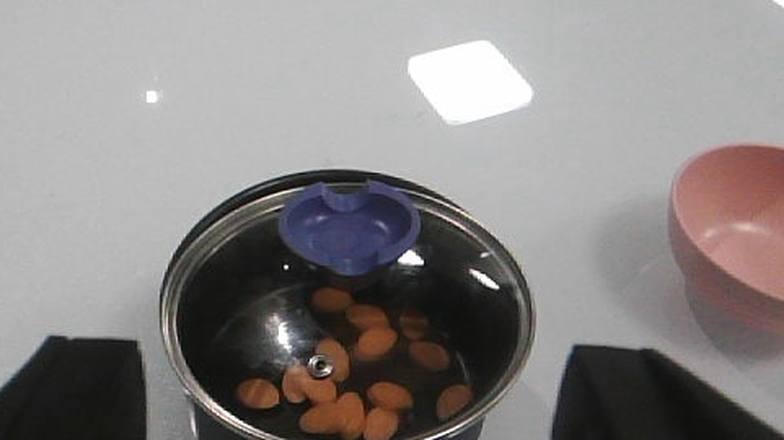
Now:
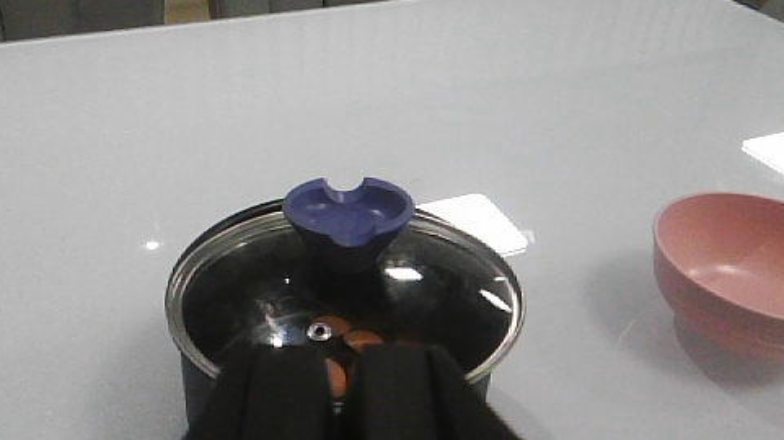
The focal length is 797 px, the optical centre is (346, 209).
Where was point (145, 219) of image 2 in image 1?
[138, 170]
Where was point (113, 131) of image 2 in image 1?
[98, 59]
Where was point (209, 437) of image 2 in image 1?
on the gripper
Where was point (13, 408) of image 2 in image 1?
hidden
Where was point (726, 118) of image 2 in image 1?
[754, 26]
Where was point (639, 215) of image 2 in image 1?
[655, 154]
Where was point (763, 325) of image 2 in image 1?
[778, 308]
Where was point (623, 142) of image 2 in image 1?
[642, 61]
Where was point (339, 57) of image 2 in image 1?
out of view
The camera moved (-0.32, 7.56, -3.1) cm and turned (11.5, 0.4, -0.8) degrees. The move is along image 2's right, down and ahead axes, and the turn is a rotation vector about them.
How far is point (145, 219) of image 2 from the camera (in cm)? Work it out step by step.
In image 1: (138, 170)
Lens distortion: small
Without the rotation = (138, 170) rotated by (-11.5, -0.4, 0.8) degrees = (129, 328)
Disparity in y = 328 − 219 = 109 px
Pixels from centre = 328 − 209 = 119 px
Depth = (focal length × move down − pixels from centre × move ahead) ÷ disparity = (797 × 7.56 − 119 × (-3.1)) ÷ 109 = (6025.32 − (-368.9)) ÷ 109 = 6394.22 ÷ 109 = 58.7 cm
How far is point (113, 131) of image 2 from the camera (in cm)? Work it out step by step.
In image 1: (98, 59)
Lens distortion: small
Without the rotation = (98, 59) rotated by (-11.5, -0.4, 0.8) degrees = (97, 217)
Disparity in y = 217 − 131 = 86 px
Pixels from centre = 217 − 209 = 8 px
Depth = (focal length × move down − pixels from centre × move ahead) ÷ disparity = (797 × 7.56 − 8 × (-3.1)) ÷ 86 = (6025.32 − (-24.8)) ÷ 86 = 6050.12 ÷ 86 = 70.4 cm
